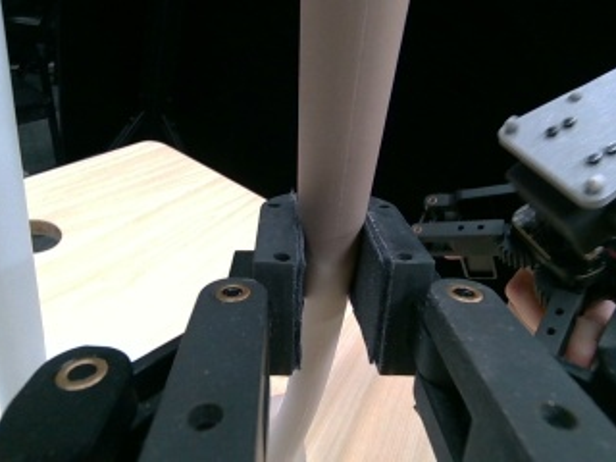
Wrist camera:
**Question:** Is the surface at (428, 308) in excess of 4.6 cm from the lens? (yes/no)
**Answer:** Yes

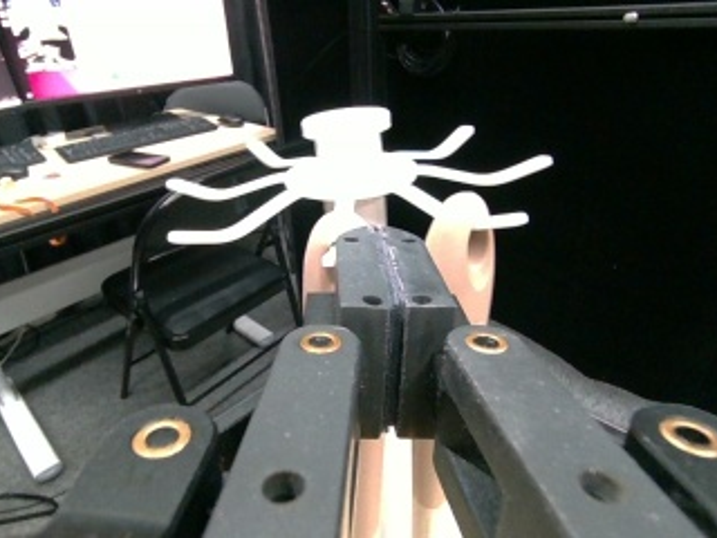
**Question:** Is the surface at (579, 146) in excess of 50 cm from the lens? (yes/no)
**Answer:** Yes

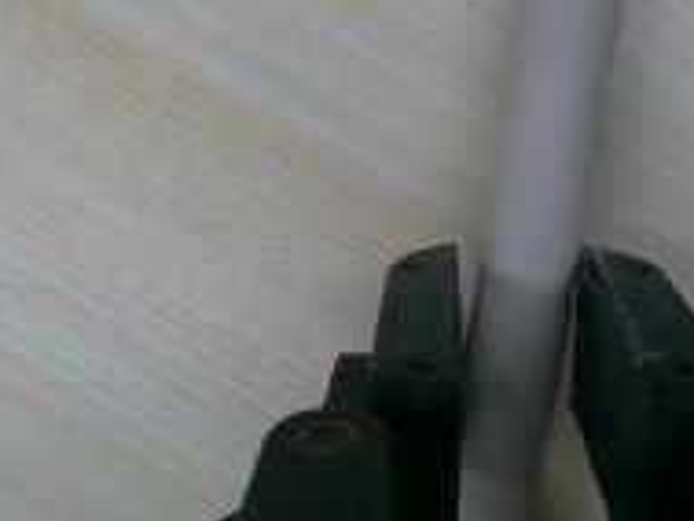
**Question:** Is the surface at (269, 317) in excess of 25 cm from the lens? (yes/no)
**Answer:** No

